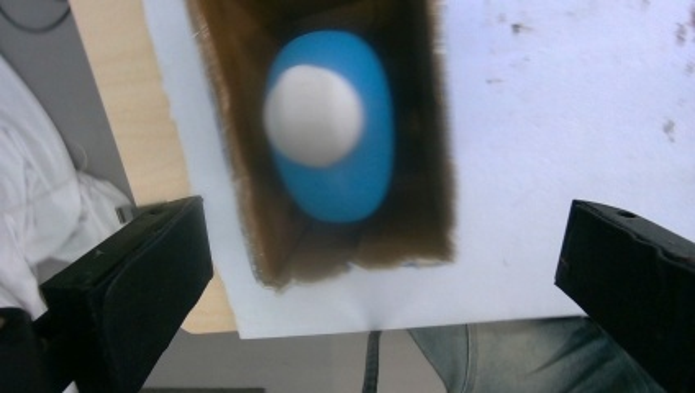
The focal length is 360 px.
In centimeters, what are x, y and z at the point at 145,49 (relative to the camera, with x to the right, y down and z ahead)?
(-18.6, -13.6, 32.6)

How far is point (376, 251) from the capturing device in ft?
0.550

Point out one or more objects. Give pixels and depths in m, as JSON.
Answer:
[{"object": "brown carton walls", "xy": [248, 164], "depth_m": 0.167}, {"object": "bottle", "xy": [345, 182], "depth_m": 0.151}]

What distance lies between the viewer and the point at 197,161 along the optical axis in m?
0.343

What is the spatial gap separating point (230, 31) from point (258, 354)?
1174mm

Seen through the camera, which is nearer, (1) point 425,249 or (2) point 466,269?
(1) point 425,249

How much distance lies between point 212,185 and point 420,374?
3.033 ft

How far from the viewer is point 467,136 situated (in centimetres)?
29.6

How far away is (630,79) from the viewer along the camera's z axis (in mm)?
270

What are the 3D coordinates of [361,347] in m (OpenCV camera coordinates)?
(0.047, 0.465, 1.082)

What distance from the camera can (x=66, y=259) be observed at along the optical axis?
1130 mm

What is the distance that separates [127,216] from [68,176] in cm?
85.7

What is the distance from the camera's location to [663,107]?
272 millimetres

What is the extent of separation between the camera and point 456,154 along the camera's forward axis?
0.988 ft

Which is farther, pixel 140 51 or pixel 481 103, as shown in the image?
pixel 140 51

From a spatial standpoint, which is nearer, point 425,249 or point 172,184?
point 425,249

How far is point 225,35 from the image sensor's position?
0.164 meters

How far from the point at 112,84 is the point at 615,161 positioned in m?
0.458
